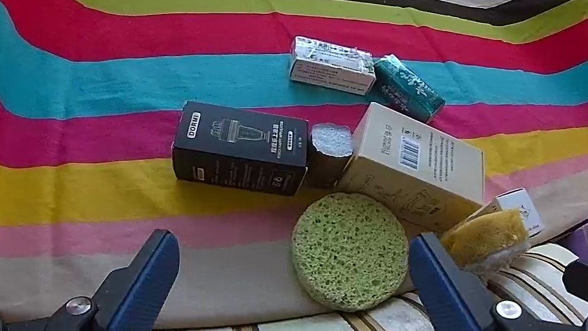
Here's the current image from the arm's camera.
the black DORMI box located at (229,147) range from camera:
209 millimeters
the teal packet range from camera:
298 millimeters
the beige box located at (428,176) range from camera:
213 millimeters
breadth of the black DORMI box located at (229,147):
50 millimeters
the black DORMI box located at (229,147) len:
80 millimeters
